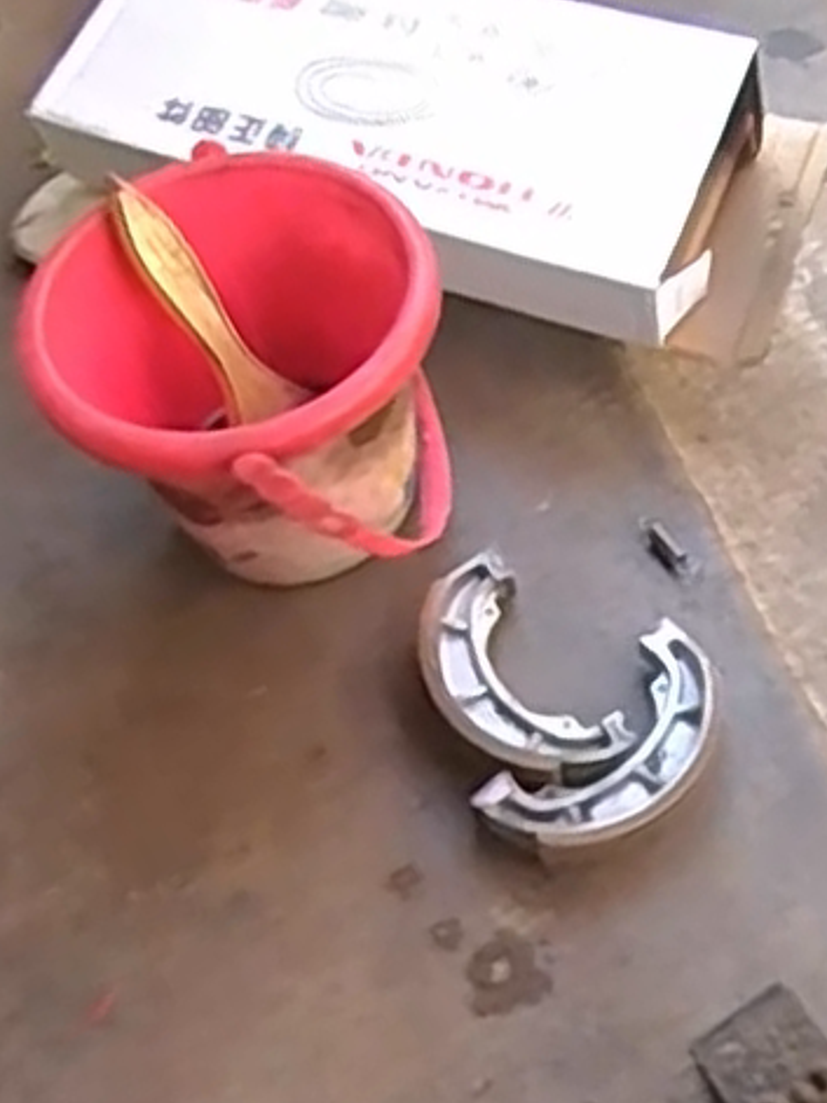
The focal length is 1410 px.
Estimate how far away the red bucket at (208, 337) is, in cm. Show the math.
Opposite edges: (256, 154), (256, 585)
Actual span across the view ≈ 17.5 cm
Apparent span = 585 − 154 = 431 px
Distance from the camera = focal length × actual span / apparent span = 1410 × 17.5 / 431 = 57.3 cm
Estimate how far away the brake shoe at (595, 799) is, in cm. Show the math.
Opposite edges: (506, 838), (705, 653)
Actual span across the view ≈ 10.5 cm
Apparent span = √((705 − 506)² + (838 − 653)²) = 272 px
Distance from the camera = focal length × actual span / apparent span = 1410 × 10.5 / 272 = 54.4 cm
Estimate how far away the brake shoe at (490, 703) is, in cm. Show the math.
Opposite edges: (436, 580), (588, 773)
Actual span across the view ≈ 9.8 cm
Apparent span = √((588 − 436)² + (773 − 580)²) = 246 px
Distance from the camera = focal length × actual span / apparent span = 1410 × 9.8 / 246 = 56.2 cm
